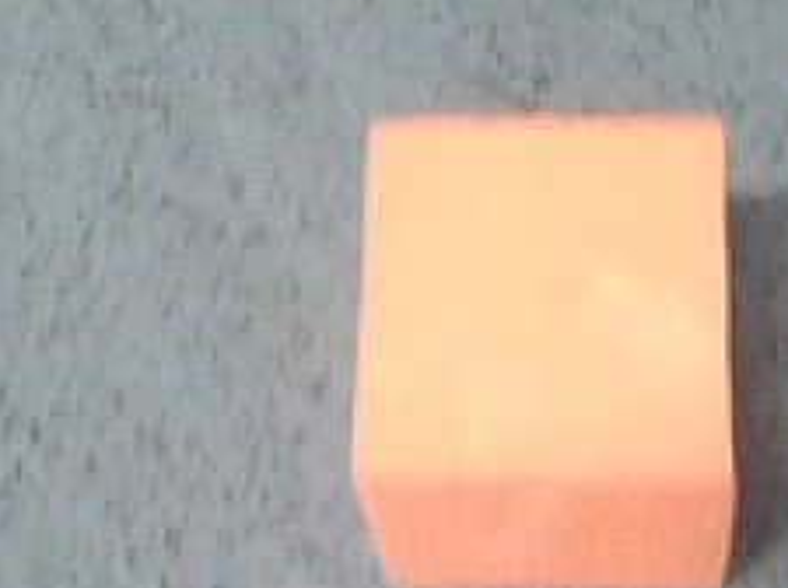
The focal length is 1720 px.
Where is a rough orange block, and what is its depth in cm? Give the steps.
Position in the image: (541, 295)
Opposite edges: (362, 355), (726, 355)
Span in pixels = 726 − 362 = 364 px
Actual span ≈ 5.7 cm
Depth = focal length × actual span / span in pixels = 1720 × 5.7 / 364 = 26.9 cm
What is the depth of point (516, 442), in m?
0.263
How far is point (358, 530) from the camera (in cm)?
32.2
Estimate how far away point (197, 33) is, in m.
0.377
